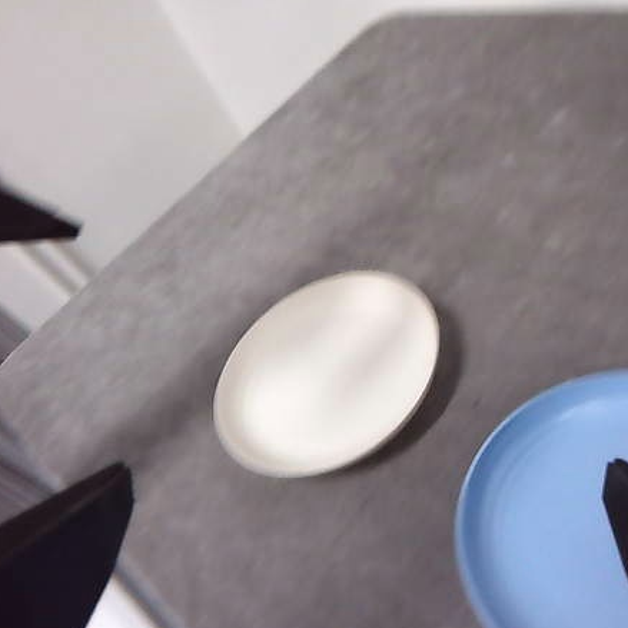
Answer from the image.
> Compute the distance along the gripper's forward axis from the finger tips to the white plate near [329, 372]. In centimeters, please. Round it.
39
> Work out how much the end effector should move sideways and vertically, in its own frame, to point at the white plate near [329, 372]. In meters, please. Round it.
0.03 left and 0.16 down
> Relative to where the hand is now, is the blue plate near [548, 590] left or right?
right
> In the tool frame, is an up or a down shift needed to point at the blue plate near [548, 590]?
down
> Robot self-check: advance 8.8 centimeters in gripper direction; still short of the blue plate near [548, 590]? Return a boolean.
True
